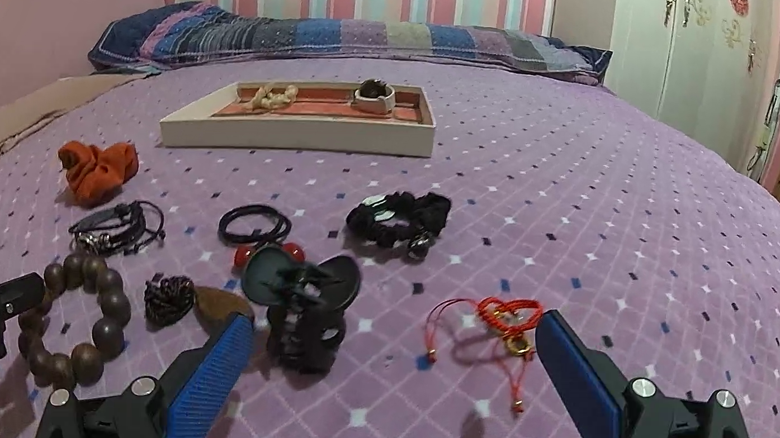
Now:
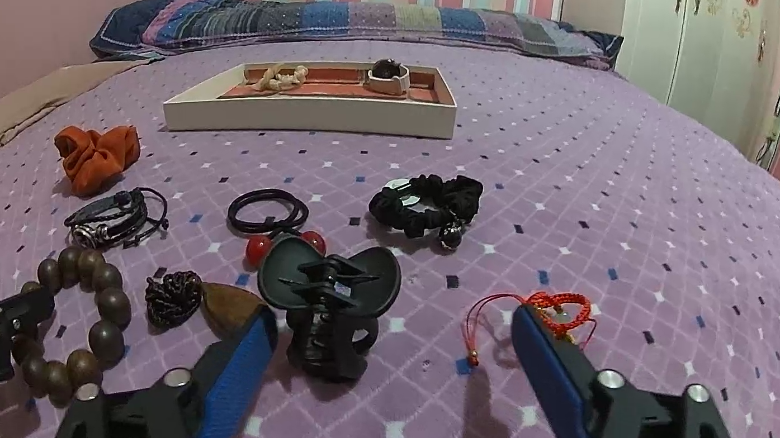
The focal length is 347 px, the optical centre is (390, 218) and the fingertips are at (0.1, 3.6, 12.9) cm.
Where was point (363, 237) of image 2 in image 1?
[340, 248]
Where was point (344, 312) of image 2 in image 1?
[311, 309]
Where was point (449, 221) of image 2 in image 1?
[417, 234]
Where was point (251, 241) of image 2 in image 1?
[239, 251]
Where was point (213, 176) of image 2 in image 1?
[206, 191]
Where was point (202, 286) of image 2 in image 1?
[195, 289]
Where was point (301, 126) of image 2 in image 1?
[289, 145]
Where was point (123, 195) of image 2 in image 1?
[123, 207]
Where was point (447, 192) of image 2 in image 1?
[417, 208]
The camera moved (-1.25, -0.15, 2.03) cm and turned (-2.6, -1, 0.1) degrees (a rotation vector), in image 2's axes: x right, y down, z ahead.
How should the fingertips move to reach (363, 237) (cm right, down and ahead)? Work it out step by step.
In image 1: (340, 248)
Lens distortion: small
With the camera's turn undone = (340, 248) rotated by (2.6, 1, -0.1) degrees = (346, 232)
Parallax in x = 346 - 363 = -17 px
Pixels from centre = 346 - 390 = -44 px
Depth = (focal length * move right - pixels from centre * move ahead) / parallax = (347 * (-1.25) - (-44) * 2.03) / (-17) = (-433.75 - (-89.32)) / (-17) = -344.43 / (-17) = 20.3 cm
Right of the camera = (x - centre x) * depth / focal length = (363 - 390) * 20.3 / 347 = -1.6 cm
Down from the camera = (y - centre y) * depth / focal length = (237 - 218) * 20.3 / 347 = 1.1 cm
From the fingertips = (right, down, depth) - fingertips = (-1.6, 1.1, 20.3) - (0.1, 3.6, 12.9) = (-1.7, -2.5, 7.4) cm
Is that point where the fingertips would close? no
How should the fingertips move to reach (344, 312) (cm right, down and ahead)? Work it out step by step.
In image 1: (311, 309)
Lens distortion: small
With the camera's turn undone = (311, 309) rotated by (2.6, 1, -0.1) degrees = (318, 292)
Parallax in x = 318 - 344 = -26 px
Pixels from centre = 318 - 390 = -72 px
Depth = (focal length * move right - pixels from centre * move ahead) / parallax = (347 * (-1.25) - (-72) * 2.03) / (-26) = (-433.75 - (-146.16)) / (-26) = -287.59 / (-26) = 11.1 cm
Right of the camera = (x - centre x) * depth / focal length = (344 - 390) * 11.1 / 347 = -1.5 cm
Down from the camera = (y - centre y) * depth / focal length = (312 - 218) * 11.1 / 347 = 3.0 cm
From the fingertips = (right, down, depth) - fingertips = (-1.5, 3.0, 11.1) - (0.1, 3.6, 12.9) = (-1.6, -0.6, -1.8) cm
Is that point where the fingertips would close? yes
